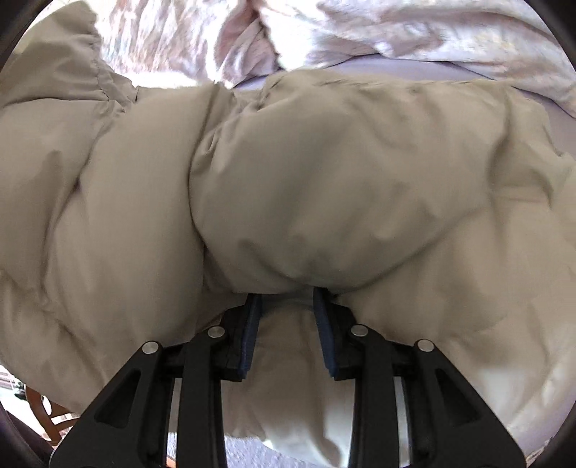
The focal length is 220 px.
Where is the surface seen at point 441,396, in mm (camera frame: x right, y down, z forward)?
(47, 50, 42)

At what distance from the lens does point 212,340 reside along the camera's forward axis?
0.234 ft

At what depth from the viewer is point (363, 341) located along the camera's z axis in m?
0.071

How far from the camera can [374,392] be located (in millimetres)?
50

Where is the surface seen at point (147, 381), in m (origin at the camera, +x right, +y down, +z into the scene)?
(-0.046, 0.047, 0.049)

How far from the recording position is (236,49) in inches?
8.15

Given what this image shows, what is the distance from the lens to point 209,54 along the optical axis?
0.210 meters

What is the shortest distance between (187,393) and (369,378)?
0.183ft

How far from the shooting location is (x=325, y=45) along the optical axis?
0.635 feet

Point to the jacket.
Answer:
[324, 172]

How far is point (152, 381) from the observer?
50mm

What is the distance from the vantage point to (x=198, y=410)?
4.2cm
